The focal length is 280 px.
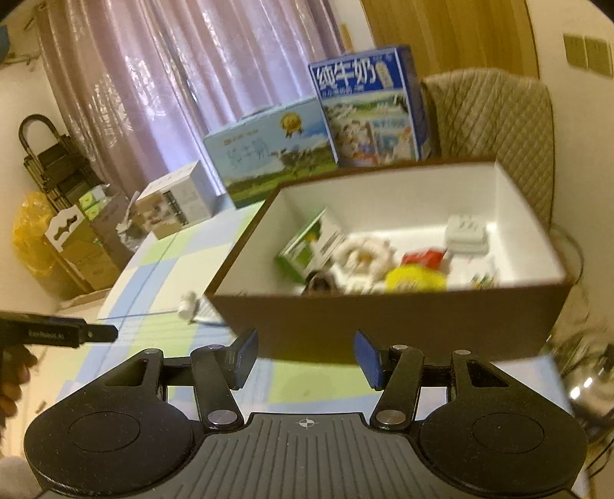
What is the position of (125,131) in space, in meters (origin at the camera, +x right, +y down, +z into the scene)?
(-1.163, -0.867, 1.434)

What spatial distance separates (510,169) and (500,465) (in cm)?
86.5

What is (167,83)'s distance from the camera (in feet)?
4.121

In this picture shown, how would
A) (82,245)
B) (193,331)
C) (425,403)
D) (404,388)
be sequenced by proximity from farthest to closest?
(82,245) > (193,331) > (425,403) > (404,388)

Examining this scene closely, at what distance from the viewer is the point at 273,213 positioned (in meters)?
0.430

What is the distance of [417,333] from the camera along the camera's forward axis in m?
0.233

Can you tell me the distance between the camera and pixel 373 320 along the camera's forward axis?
235mm

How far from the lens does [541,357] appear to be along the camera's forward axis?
0.717 ft

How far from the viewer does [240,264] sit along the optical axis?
344 mm

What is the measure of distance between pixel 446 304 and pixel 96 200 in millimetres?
1712

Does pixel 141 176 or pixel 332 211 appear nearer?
pixel 332 211

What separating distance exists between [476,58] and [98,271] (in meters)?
1.736

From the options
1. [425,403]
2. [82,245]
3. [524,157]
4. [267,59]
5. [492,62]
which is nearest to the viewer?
[425,403]

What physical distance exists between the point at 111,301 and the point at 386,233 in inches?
24.95

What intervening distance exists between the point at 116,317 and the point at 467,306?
642 mm

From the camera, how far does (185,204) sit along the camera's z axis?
2.256 ft

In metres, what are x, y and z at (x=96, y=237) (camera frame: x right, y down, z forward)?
(-0.992, -0.136, 1.092)

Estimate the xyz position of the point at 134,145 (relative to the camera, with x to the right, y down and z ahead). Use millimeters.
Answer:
(-1113, -783, 1501)

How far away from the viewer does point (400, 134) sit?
56.0 centimetres

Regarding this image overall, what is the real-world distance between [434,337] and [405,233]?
0.796ft

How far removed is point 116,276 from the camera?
120.8 cm

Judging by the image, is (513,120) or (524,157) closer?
(513,120)
